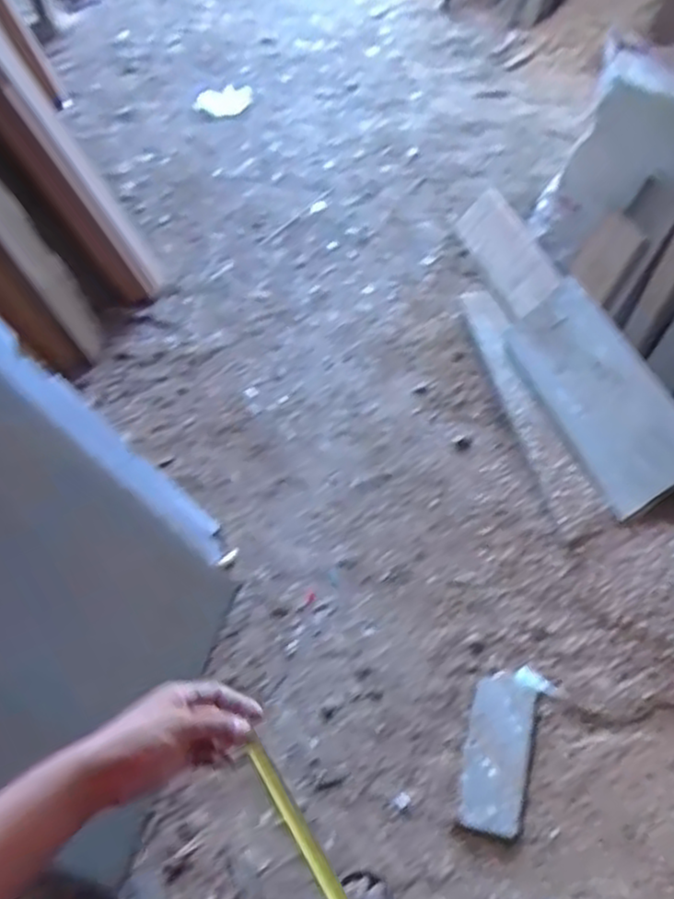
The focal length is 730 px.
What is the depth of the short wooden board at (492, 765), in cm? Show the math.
Opposite edges: (509, 672), (486, 833)
Physical span ≈ 31.8 cm
Span in pixels = √((509 - 486)² + (833 - 672)²) = 163 px
Distance from the camera = focal length · physical span / span in pixels = 730 · 31.8 / 163 = 142.4 cm
